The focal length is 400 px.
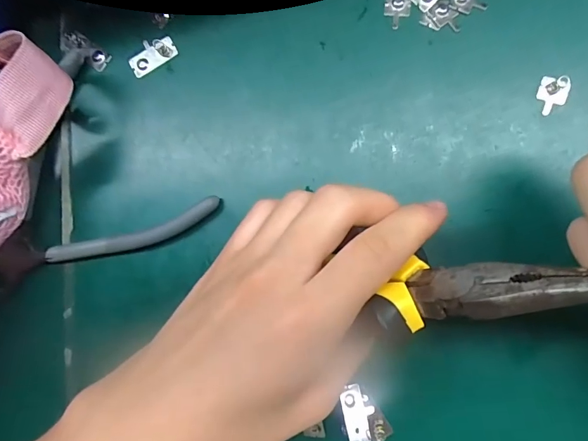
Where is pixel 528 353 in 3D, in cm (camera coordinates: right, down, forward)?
(12.4, 7.0, 20.8)

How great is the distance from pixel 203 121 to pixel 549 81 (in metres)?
0.191

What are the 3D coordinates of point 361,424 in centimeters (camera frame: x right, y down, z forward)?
(3.6, 10.9, 21.1)

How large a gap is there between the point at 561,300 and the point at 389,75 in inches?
5.89

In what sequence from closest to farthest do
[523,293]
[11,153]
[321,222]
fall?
[523,293] → [321,222] → [11,153]

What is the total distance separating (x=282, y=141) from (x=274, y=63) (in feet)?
0.149

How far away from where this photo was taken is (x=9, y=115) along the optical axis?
19.2 cm

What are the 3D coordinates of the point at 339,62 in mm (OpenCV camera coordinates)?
(26, -89, 223)

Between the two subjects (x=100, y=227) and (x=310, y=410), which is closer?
(x=310, y=410)

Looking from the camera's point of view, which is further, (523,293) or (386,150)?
(386,150)

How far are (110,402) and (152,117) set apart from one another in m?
0.159

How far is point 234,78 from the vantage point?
0.229 metres

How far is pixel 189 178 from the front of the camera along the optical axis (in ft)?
0.760

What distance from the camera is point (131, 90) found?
243 millimetres

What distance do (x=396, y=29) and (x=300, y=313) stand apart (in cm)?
17.1

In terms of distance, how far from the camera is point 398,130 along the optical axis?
21.8 centimetres

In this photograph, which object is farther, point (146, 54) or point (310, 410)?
point (146, 54)

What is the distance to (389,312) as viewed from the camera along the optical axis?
0.457ft

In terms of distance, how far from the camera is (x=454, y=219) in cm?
21.3

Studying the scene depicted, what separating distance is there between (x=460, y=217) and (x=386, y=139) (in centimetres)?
5.9

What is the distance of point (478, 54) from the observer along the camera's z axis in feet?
0.705

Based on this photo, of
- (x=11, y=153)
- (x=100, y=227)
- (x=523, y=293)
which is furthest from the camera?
(x=100, y=227)

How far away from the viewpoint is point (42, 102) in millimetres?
199
